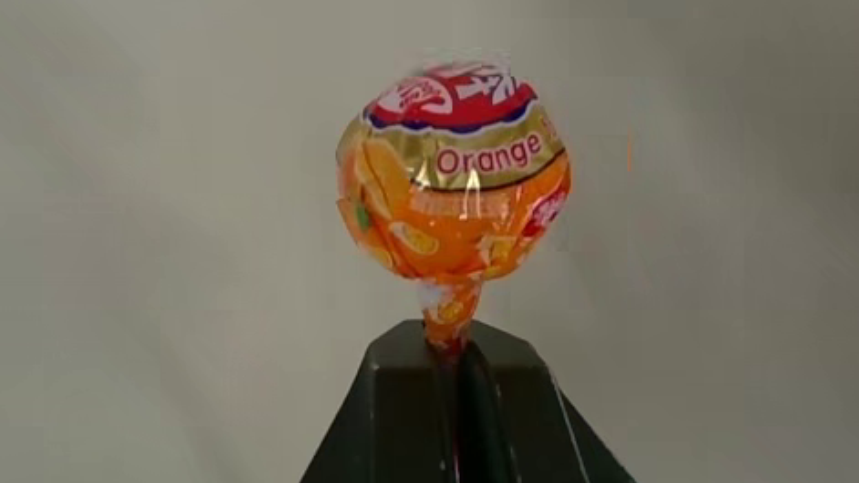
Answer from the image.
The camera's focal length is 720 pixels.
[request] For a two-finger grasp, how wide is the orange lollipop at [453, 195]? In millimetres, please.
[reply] 27 millimetres.
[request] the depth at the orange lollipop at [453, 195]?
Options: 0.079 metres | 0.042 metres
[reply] 0.079 metres
